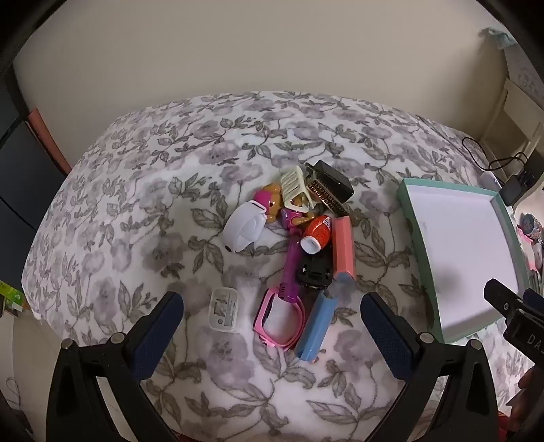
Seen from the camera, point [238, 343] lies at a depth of 196mm.
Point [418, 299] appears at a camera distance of 199mm.
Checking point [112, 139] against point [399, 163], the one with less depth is point [399, 163].
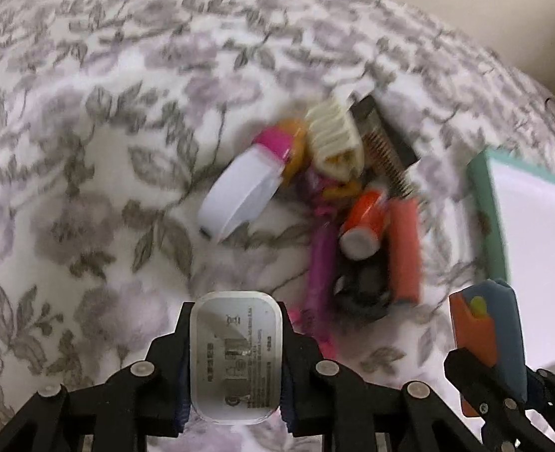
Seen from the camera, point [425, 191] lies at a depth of 240mm.
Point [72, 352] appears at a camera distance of 154mm.
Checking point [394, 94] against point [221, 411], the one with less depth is point [221, 411].
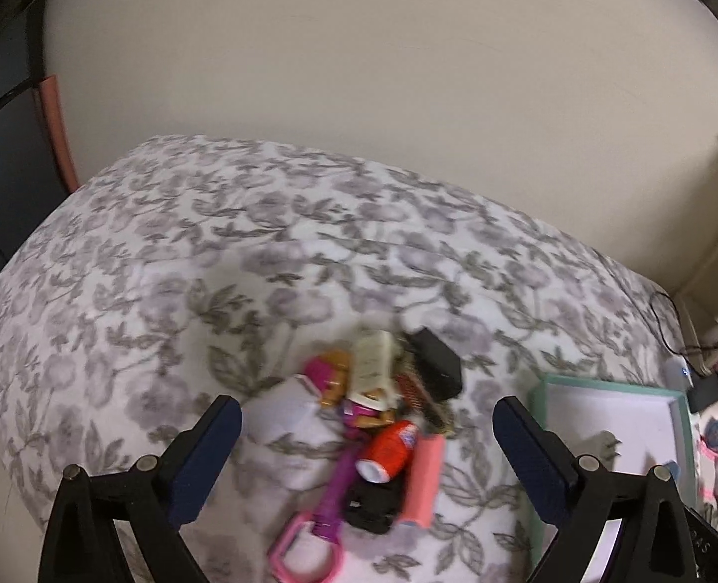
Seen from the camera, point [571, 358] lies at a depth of 280mm.
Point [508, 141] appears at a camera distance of 408mm.
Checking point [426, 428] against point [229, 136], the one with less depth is point [426, 428].
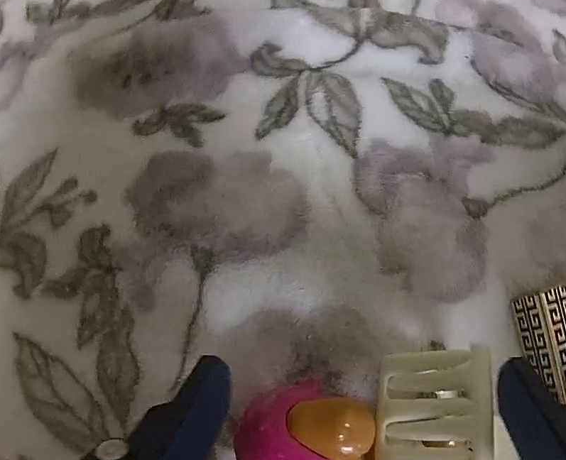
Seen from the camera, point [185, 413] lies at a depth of 84mm.
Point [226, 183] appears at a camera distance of 158mm.
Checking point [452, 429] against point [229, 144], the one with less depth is point [452, 429].
